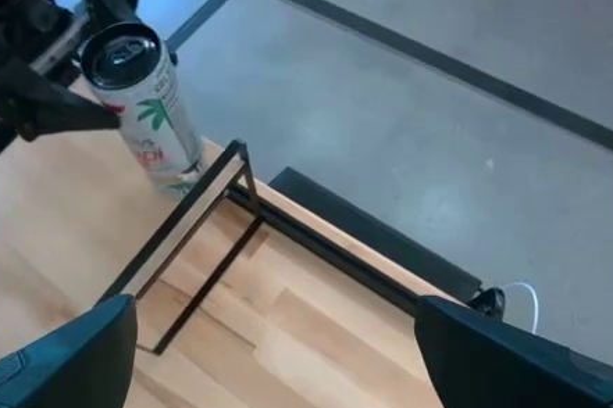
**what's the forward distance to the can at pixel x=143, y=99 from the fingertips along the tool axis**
That'd be 23.2 cm.

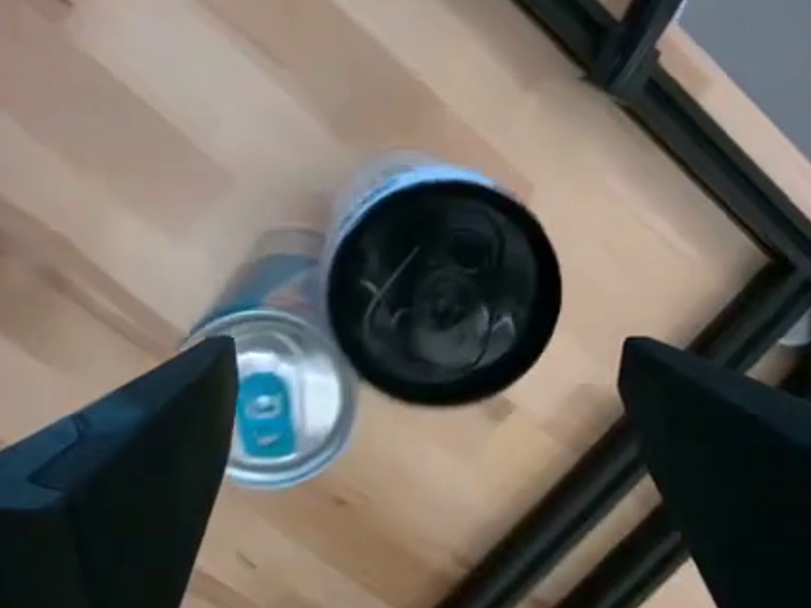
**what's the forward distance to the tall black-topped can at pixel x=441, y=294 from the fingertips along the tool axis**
That'd be 3.6 cm.

